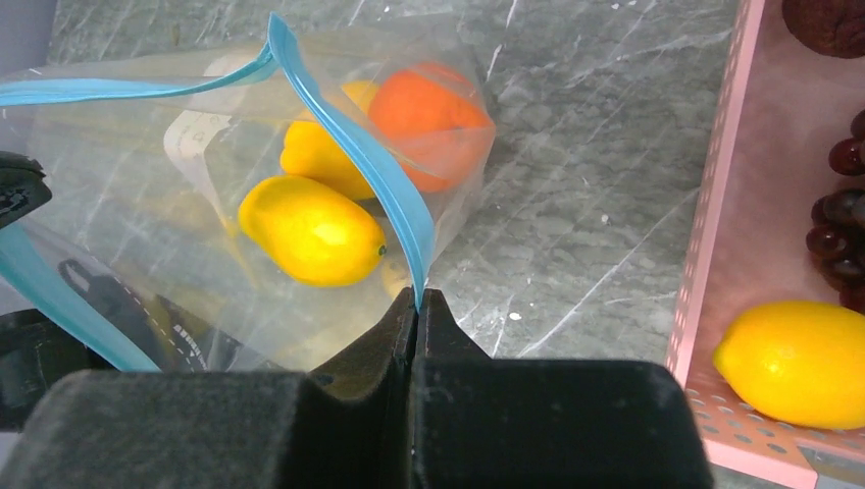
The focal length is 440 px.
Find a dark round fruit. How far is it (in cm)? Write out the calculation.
Pixel: (845, 158)
Edges: (846, 139), (846, 175)
Size in pixels = 175 - 139 = 36 px
True size ~ 1.9 cm
Distance from the camera = focal length * true size / size in pixels = 440 * 1.9 / 36 = 23.2 cm
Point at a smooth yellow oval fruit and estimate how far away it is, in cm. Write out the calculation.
Pixel: (787, 359)
Edges: (789, 301), (789, 422)
Size in pixels = 422 - 301 = 121 px
True size ~ 6.3 cm
Distance from the camera = focal length * true size / size in pixels = 440 * 6.3 / 121 = 22.9 cm
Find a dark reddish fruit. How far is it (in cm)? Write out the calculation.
Pixel: (827, 239)
Edges: (829, 224), (829, 259)
Size in pixels = 259 - 224 = 35 px
True size ~ 1.9 cm
Distance from the camera = focal length * true size / size in pixels = 440 * 1.9 / 35 = 23.9 cm
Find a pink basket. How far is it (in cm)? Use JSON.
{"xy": [791, 101], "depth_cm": 26.6}
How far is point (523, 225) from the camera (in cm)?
32.5
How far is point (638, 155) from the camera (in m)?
0.30
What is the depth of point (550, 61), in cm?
31.5
